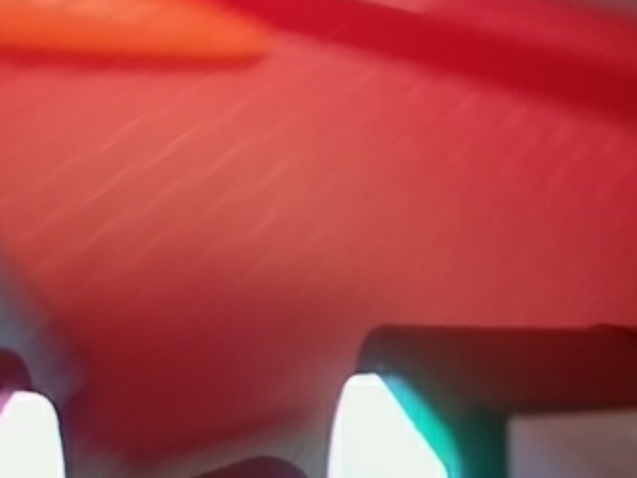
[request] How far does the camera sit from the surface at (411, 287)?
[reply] 0.166 m
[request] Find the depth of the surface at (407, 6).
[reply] 0.157 m
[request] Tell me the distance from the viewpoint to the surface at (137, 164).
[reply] 0.148 m
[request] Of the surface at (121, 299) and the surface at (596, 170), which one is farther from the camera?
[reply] The surface at (596, 170)
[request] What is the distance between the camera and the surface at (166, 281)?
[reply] 0.151 m
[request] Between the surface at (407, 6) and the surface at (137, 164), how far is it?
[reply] 0.074 m
